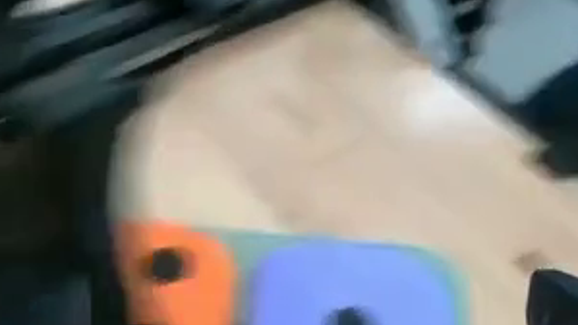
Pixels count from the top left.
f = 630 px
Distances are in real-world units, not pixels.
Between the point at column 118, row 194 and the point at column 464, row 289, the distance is 24.2 cm.
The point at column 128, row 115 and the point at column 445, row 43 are 36.7 cm apart.
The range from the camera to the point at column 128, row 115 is 13.1 cm.
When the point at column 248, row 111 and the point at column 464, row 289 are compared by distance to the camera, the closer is the point at column 464, row 289.
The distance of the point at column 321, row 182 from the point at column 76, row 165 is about 24.6 cm.
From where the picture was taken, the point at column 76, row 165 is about 12.3 cm away.
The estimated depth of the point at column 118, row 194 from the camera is 12.9 cm.
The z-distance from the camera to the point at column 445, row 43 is 45.9 cm.
